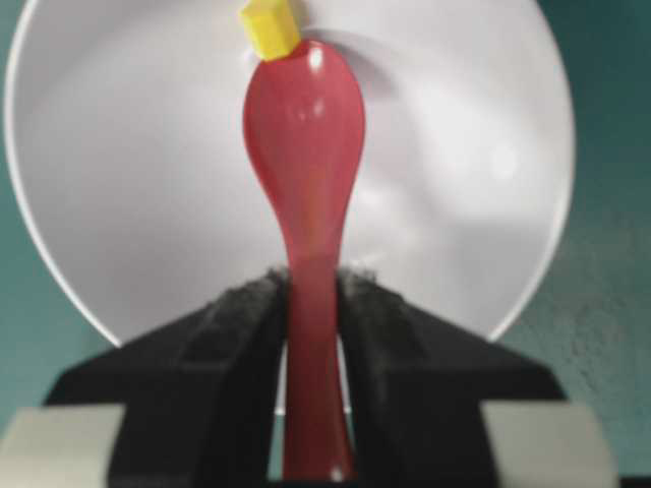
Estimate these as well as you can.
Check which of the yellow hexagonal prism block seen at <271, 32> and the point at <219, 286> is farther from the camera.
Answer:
the point at <219, 286>
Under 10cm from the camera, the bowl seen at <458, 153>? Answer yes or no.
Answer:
no
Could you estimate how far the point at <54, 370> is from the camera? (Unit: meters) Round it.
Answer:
about 0.31m
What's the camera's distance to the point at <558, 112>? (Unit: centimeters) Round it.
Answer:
about 17cm
